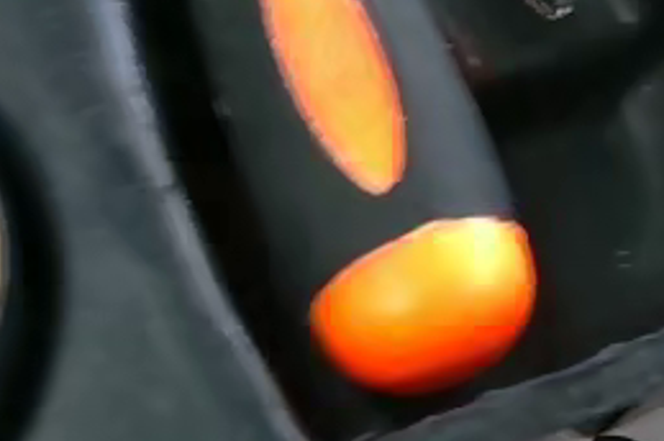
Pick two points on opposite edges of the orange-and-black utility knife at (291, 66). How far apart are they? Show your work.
True size ≈ 2.3 cm
Endpoints: (214, 96), (429, 14)
Apparent size = sqrt((429 - 214)^2 + (96 - 14)^2) = 230 px
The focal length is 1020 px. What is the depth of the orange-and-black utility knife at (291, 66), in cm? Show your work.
Depth = focal length * true size / apparent size = 1020 * 2.3 / 230 = 10.2 cm
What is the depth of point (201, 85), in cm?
10.2
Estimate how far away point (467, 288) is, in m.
0.090
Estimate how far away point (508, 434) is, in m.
0.078
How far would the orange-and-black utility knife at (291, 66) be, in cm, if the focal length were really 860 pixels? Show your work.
Depth = focal length * true size / apparent size = 860 * 2.3 / 230 = 8.6 cm
